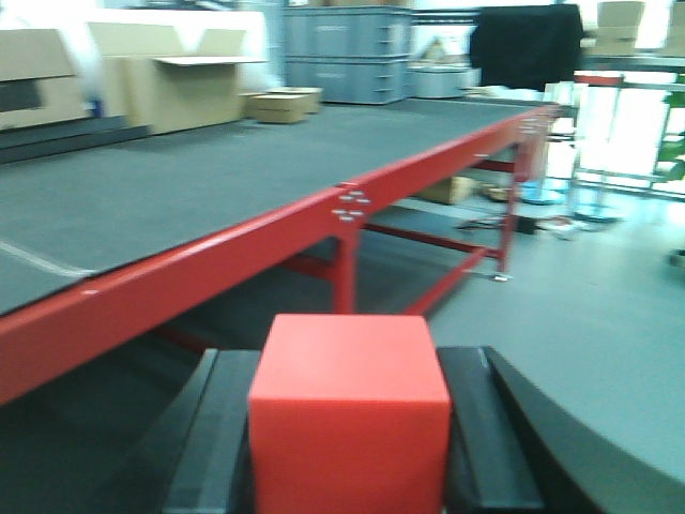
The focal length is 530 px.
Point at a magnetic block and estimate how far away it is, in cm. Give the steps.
Location: (348, 411)
Endpoints: (248, 413), (450, 413)
Size in pixels = 450 - 248 = 202 px
Actual size ~ 2.4 cm
Distance from the camera = focal length * actual size / size in pixels = 530 * 2.4 / 202 = 6.3 cm
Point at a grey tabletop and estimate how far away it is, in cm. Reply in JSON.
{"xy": [162, 182], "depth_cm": 104.8}
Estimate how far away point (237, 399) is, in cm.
7.1
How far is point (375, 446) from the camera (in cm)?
6.4
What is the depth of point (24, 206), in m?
1.02
